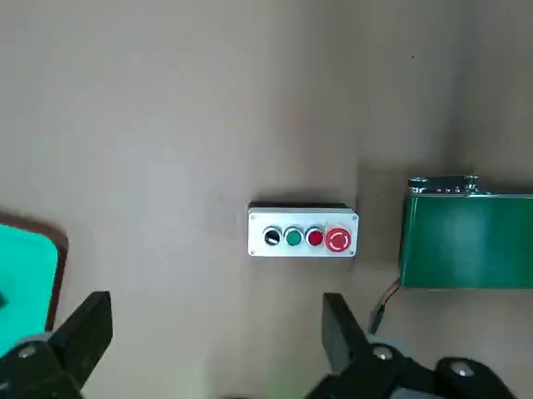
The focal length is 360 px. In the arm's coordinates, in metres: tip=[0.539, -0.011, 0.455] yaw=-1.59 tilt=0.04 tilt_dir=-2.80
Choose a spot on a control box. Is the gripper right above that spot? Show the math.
Control box: pixel (303, 232)
Going straight down, the gripper lands at: (234, 168)
Offset right in the picture: about 0.106 m
Offset up in the picture: about -0.091 m
Picture right, in the arm's axes = (cos(yaw), sin(yaw)) = (cos(-1.59), sin(-1.59)) = (-0.019, -1.000)
Picture up, in the arm's axes = (-sin(yaw), cos(yaw)) = (1.000, -0.019)
Move = offset right * picture right + offset up * picture up = 0.106 * (-0.019, -1.000) + (-0.091) * (1.000, -0.019) = (-0.093, -0.104) m
Goal = tip + move = (0.539, -0.011) + (-0.093, -0.104) = (0.446, -0.115) m
Length of the move = sqrt((-0.093)^2 + (-0.104)^2) = 0.140 m
Lined up (within 0.02 m)? 0.140 >= 0.02, so no
